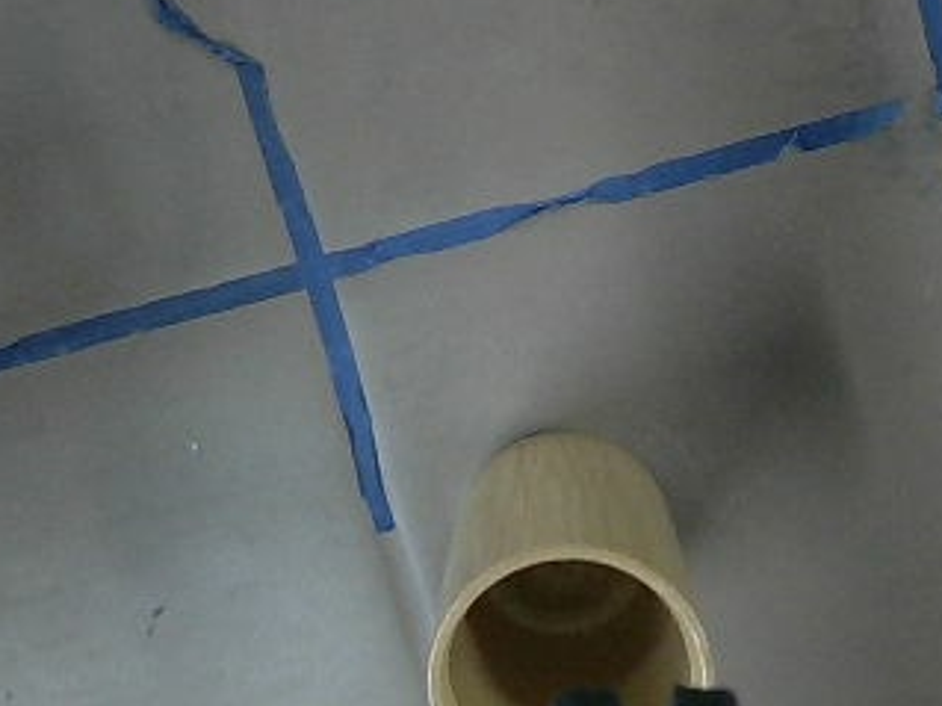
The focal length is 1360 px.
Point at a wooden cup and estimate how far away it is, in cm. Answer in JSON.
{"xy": [565, 621], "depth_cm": 50.5}
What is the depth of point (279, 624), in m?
0.514
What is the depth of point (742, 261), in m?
0.495
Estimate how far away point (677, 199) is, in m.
0.491
